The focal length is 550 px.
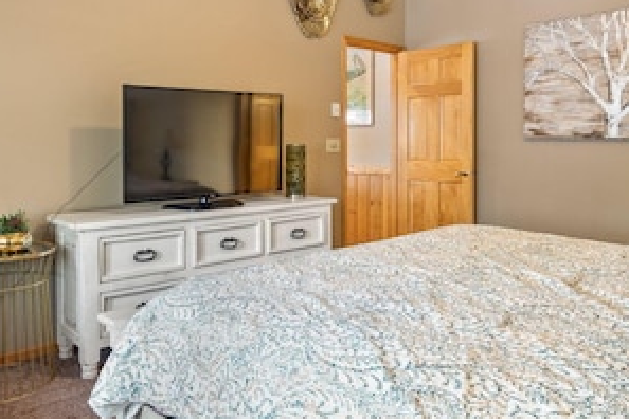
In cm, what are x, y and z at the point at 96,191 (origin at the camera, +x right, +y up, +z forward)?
(-124, 11, 310)

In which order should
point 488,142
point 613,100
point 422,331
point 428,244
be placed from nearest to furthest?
1. point 422,331
2. point 428,244
3. point 613,100
4. point 488,142

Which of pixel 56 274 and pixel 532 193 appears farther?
pixel 532 193

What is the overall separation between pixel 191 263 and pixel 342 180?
5.43 ft

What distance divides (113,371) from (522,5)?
3548mm

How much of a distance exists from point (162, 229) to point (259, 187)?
2.76ft

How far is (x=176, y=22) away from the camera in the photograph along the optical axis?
3279 millimetres

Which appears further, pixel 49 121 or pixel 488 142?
pixel 488 142

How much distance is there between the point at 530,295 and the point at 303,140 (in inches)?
103

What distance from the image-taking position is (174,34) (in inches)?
129

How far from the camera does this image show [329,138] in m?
4.19

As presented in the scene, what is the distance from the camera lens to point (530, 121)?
3.84 meters

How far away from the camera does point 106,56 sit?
3028mm

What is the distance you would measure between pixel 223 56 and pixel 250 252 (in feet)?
4.24

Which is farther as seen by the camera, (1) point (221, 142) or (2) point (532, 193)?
(2) point (532, 193)

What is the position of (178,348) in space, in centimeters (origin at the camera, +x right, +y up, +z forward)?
(-35, -35, 147)

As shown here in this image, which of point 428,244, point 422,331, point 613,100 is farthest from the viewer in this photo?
point 613,100

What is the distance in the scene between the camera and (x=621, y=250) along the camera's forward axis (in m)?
2.31

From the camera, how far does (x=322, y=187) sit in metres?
4.20

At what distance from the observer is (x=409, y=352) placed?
47.2 inches

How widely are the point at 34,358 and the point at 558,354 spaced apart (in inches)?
106

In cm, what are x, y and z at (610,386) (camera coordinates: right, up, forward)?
(52, -31, 107)

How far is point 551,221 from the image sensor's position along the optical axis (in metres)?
3.86
